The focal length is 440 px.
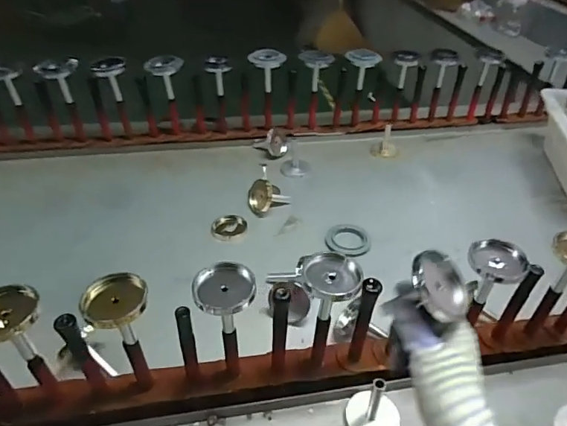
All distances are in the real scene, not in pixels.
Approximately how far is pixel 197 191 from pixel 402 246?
1.483ft

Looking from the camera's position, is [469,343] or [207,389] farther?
[207,389]

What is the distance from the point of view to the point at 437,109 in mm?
1085

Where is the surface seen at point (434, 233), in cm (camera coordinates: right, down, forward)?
(28.8, 3.9, 84.1)

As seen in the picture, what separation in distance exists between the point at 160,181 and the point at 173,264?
0.589 ft

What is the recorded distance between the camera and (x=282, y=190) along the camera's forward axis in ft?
3.031

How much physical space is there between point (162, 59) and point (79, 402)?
2.233 ft

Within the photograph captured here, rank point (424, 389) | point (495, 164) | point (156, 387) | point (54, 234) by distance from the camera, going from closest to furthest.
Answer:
point (424, 389)
point (156, 387)
point (54, 234)
point (495, 164)

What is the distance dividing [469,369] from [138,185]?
0.753 meters

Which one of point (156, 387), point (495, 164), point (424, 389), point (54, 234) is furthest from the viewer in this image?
point (495, 164)

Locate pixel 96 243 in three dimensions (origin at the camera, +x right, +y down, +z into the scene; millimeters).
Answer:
(-373, 62, 895)

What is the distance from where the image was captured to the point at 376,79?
1.023 metres

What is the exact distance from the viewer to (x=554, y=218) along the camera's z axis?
2.767 feet

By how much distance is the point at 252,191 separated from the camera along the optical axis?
0.895 m

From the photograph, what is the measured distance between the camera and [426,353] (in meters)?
0.364

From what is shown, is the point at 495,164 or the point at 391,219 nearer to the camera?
the point at 391,219

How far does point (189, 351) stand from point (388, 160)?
676 millimetres

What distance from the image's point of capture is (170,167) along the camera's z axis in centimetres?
95.5

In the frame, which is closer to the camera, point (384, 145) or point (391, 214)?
point (391, 214)

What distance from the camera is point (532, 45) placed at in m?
2.163

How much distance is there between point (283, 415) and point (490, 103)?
92.3cm

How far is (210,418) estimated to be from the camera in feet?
1.731

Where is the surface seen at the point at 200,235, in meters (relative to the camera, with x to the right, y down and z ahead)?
(-0.181, 0.050, 0.975)
